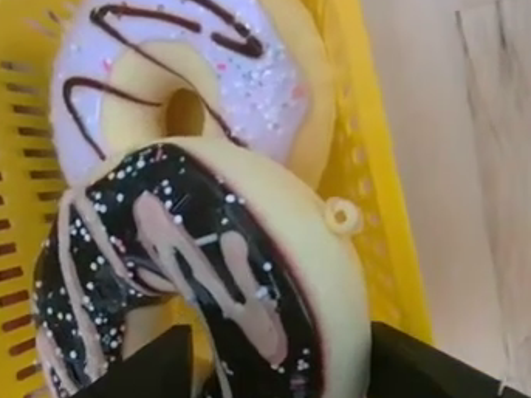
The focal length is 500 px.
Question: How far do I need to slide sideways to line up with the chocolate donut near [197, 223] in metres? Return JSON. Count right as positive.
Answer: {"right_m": -0.017}

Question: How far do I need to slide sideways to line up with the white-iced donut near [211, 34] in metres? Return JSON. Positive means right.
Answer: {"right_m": -0.016}

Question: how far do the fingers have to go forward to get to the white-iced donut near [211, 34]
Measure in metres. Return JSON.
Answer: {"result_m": 0.021}

